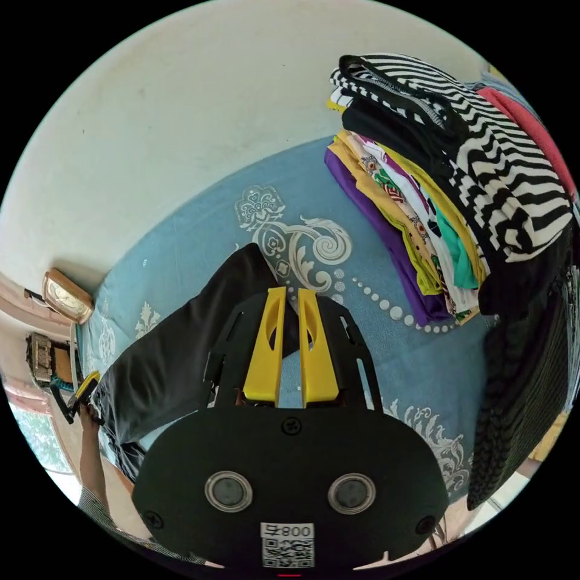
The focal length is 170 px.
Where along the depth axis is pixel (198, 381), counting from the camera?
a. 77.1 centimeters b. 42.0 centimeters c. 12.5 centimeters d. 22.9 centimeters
d.
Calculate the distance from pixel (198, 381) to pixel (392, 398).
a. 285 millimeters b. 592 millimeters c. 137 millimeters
a.
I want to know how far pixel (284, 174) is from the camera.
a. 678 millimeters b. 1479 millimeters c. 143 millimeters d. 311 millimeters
d.
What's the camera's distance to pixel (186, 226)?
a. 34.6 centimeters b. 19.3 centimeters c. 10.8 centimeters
a.
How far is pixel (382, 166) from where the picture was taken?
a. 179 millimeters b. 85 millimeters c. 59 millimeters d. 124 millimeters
a.
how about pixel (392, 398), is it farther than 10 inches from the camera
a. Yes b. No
b.
